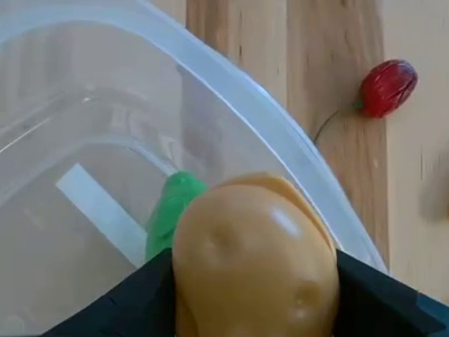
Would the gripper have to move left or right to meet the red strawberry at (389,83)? right
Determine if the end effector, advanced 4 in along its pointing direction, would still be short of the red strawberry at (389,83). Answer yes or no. no
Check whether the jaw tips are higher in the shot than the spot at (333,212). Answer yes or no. no
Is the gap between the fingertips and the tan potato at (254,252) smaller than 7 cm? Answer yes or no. yes
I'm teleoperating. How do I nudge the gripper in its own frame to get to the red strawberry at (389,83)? right by 2.1 in / up by 2.0 in / forward by 2.0 in
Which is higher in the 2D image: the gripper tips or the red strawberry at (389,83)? the red strawberry at (389,83)
